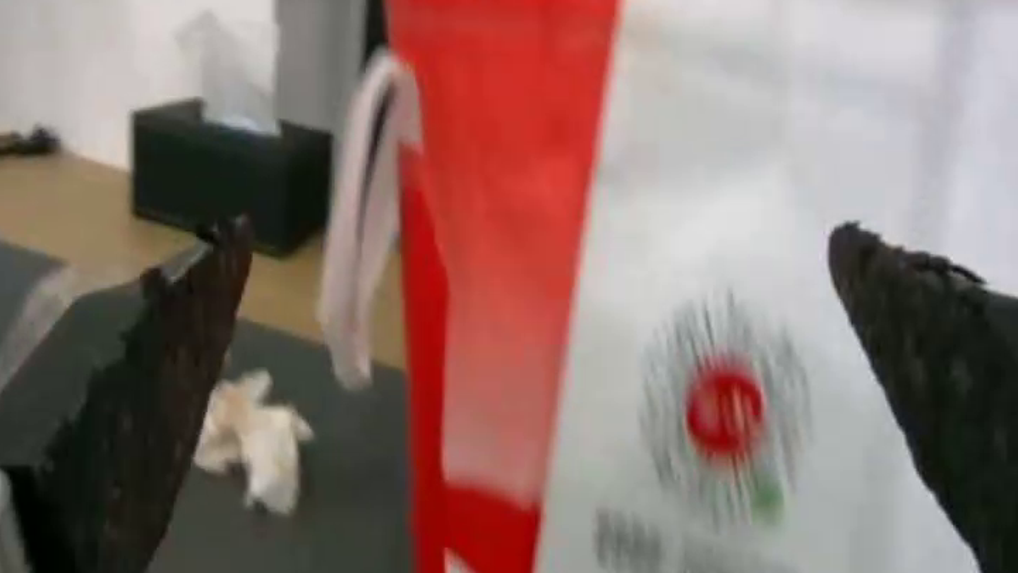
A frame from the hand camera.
* **camera-to-red logo distance:** 19 cm.
* **grip width for the red logo:** 2 cm.
